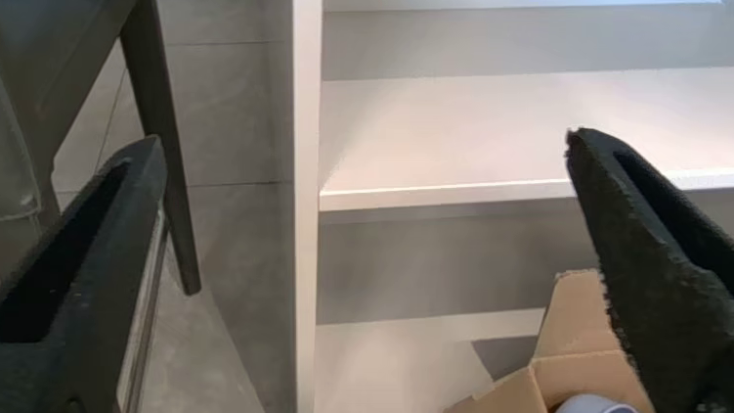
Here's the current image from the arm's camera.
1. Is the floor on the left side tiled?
Yes, it is tiled
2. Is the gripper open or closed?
The gripper is open, with its two jaws wide apart.
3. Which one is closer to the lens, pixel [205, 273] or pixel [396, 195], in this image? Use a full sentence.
The nearer to the camera, of pixel [205, 273] and pixel [396, 195], is pixel [396, 195].
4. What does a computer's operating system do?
It manages the computer's hardware and lets other programs run on it.
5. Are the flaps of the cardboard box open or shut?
Open
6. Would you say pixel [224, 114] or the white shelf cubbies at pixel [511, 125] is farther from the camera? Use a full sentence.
When pixel [224, 114] and the white shelf cubbies at pixel [511, 125] are compared by camera distance, the farther is pixel [224, 114].
